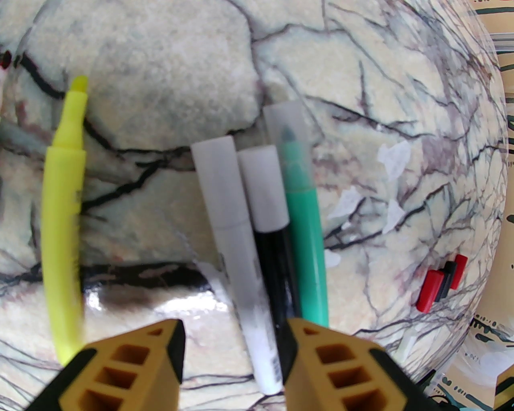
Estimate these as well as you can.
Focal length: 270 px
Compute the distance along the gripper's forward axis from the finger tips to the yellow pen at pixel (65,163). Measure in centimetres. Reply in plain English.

Along the tool axis, the yellow pen at pixel (65,163) sits beyond the tool tip by 1.2 cm.

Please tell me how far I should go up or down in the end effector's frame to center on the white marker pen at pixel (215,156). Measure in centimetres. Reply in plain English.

The TCP, moving up or down in the tool frame to center on the white marker pen at pixel (215,156), needs to go 5.4 cm up.

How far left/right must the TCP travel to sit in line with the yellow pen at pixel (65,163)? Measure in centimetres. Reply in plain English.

Centering the tool tip on the yellow pen at pixel (65,163) calls for a sideways translation of 5.0 cm left.

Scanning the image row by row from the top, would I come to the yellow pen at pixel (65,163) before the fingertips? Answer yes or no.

Yes.

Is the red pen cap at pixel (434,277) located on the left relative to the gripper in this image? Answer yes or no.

No.

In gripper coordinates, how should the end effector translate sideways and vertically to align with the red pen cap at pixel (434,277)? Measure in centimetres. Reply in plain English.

The in-plane displacement from the gripper axis to the red pen cap at pixel (434,277) amounts to 18.0 cm right and 5.7 cm down.

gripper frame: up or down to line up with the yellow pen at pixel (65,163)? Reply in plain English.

In the gripper's frame, pointing straight at the yellow pen at pixel (65,163) requires the gripper to move up.

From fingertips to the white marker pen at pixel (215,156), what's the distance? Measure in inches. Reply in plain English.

The white marker pen at pixel (215,156) lies roughly 2.3 in from the fingertips.

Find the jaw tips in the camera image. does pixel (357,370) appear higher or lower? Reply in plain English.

In the camera image, pixel (357,370) appears lower than the jaw tips.

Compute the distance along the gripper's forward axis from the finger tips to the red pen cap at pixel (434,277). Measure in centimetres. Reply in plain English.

Only counting the approach direction, the red pen cap at pixel (434,277) is forward of the fingertip plane by 5.2 cm.

